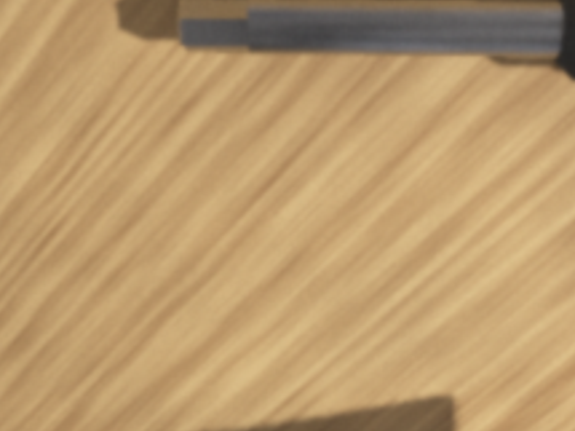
**How far back from the lens is pixel <447, 108>?
A) 2.0 centimetres B) 7.8 centimetres C) 3.9 centimetres D) 15.5 centimetres**
D)

**Measure the straight-line distance from pixel <447, 108> to pixel <434, 97>.**
0.3 centimetres.

**For pixel <386, 370> and pixel <434, 97>, whose distance to the camera is larger?
A) pixel <386, 370> B) pixel <434, 97>**
A)

**Tell me how far into the scene pixel <127, 244> sits, measured from the camera.
A) 163.5 centimetres B) 17.0 centimetres C) 36.2 centimetres D) 76.9 centimetres**
B)

**From this vantage point, how far off is pixel <464, 295>?
A) 17.1 centimetres B) 35.1 centimetres C) 24.5 centimetres**
A)

**Please tell me the depth of pixel <357, 234> as seen from the camera.
A) 8.0 centimetres B) 16.7 centimetres**
B)

**Is pixel <185, 424> less than 10 centimetres out from the lens?
A) No B) Yes**
A)

**Estimate how far pixel <386, 370> lies from pixel <127, 244> in the physical scene.
A) 12.0 centimetres B) 5.5 centimetres**
B)

